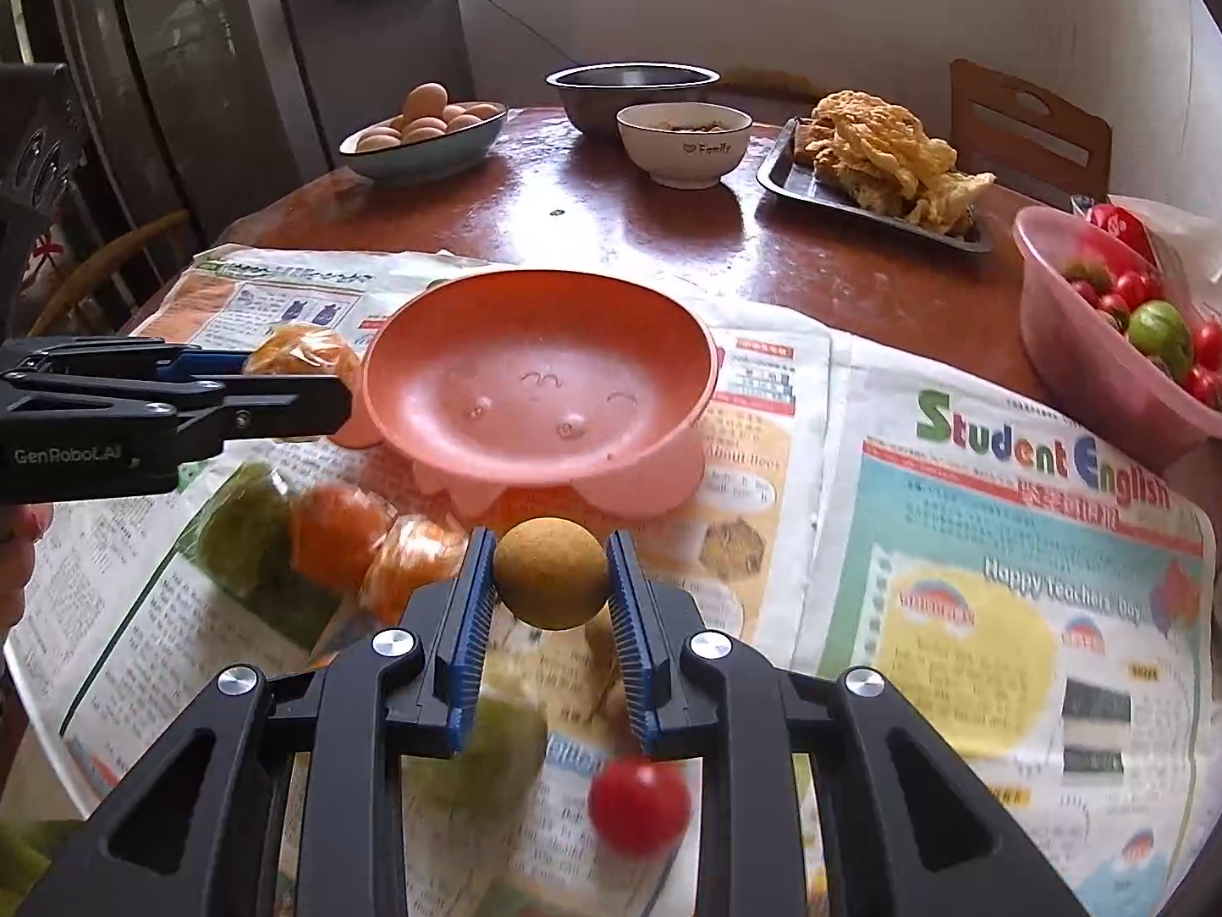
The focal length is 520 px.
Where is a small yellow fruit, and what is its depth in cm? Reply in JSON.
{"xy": [548, 564], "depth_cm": 10.8}
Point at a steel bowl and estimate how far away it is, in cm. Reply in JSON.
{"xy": [596, 94], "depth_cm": 43.2}
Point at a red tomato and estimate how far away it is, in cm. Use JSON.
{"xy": [638, 801], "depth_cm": 10.3}
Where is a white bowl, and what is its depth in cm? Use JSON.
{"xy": [680, 159], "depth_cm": 35.6}
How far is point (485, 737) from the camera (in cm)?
10.7
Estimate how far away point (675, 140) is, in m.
0.341
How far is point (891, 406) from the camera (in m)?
0.205
